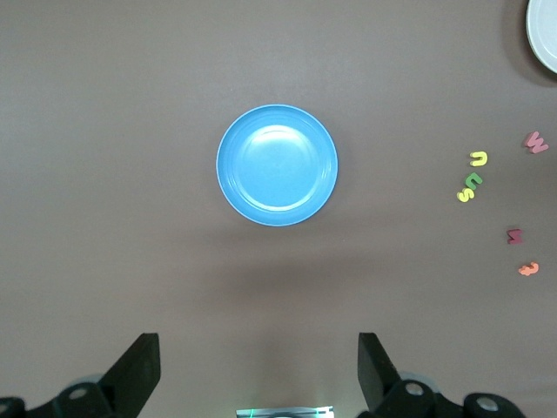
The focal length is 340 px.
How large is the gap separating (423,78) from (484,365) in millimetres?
540

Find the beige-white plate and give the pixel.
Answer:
[546,33]

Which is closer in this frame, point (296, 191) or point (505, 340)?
point (296, 191)

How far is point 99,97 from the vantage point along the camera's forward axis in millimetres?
557

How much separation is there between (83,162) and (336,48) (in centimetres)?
46.7

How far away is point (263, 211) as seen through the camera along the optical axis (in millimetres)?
576

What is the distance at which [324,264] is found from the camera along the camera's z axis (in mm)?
605

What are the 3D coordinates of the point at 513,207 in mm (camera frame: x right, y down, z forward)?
(399, -9, 576)

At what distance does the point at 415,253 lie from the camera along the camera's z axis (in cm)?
59.7

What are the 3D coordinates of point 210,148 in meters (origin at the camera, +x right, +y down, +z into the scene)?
(-0.120, -0.109, 0.569)

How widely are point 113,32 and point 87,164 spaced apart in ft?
0.721

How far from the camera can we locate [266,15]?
0.524m

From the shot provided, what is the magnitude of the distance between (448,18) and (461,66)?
7.5cm

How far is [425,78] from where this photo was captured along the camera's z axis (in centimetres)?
53.7

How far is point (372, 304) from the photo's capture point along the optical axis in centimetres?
61.8

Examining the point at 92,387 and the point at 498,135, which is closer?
the point at 92,387

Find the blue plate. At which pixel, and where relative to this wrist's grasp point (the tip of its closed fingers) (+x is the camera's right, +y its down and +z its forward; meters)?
(277, 165), offset (0.004, -0.141, 0.403)

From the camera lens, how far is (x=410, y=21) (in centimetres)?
52.1

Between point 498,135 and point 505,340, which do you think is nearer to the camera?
point 498,135
